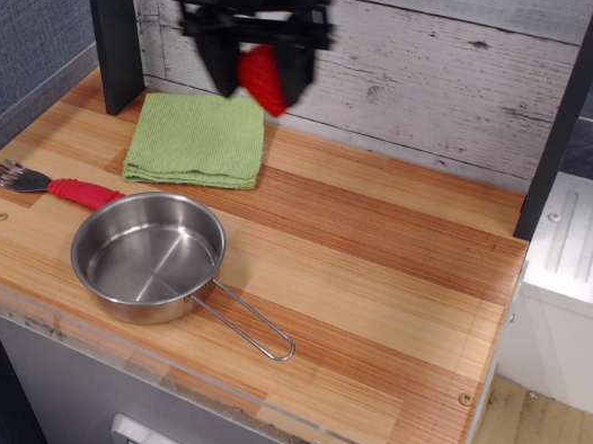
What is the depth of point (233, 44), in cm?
42.5
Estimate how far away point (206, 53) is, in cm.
41.1
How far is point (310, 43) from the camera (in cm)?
38.1
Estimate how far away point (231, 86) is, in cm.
43.4
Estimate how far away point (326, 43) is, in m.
0.376
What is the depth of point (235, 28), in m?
0.399
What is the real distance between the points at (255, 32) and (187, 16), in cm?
4.7
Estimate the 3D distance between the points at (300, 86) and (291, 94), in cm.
0.9
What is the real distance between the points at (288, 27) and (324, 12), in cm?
2.2
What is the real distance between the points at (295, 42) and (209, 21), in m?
0.060
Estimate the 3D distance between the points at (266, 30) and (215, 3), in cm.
3.2
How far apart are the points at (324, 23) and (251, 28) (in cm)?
4.5
